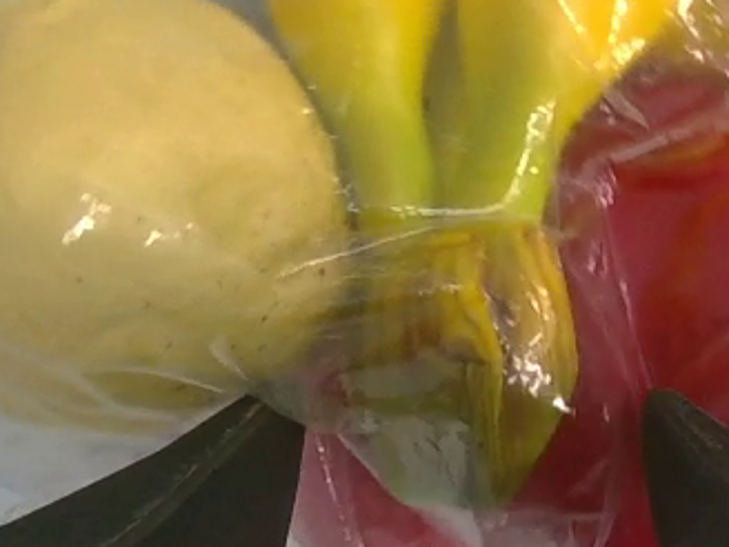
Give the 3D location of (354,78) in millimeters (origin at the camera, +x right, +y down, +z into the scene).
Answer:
(-1, -30, 137)

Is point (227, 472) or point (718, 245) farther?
point (718, 245)

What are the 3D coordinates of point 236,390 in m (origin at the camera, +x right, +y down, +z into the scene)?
(-0.019, 0.018, 0.137)

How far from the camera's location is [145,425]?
0.143m

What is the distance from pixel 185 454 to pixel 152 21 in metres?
0.064

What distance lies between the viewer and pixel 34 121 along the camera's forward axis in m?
0.122

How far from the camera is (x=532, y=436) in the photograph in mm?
129

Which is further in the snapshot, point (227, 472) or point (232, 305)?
point (232, 305)

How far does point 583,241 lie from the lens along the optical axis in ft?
0.461

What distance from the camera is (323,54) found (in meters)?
0.138

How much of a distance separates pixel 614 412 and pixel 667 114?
53mm

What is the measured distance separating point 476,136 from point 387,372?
3.9 cm

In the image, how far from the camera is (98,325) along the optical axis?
0.126 m

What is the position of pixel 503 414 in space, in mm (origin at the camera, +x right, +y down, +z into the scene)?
(21, 21, 127)

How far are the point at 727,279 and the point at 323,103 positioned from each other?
7.2 centimetres

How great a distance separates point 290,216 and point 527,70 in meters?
0.043

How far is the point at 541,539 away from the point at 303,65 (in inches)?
3.31

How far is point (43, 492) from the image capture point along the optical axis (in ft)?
0.666

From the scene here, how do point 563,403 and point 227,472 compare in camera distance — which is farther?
point 563,403

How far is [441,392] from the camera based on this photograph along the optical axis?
0.419 ft

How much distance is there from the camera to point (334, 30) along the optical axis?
137 millimetres
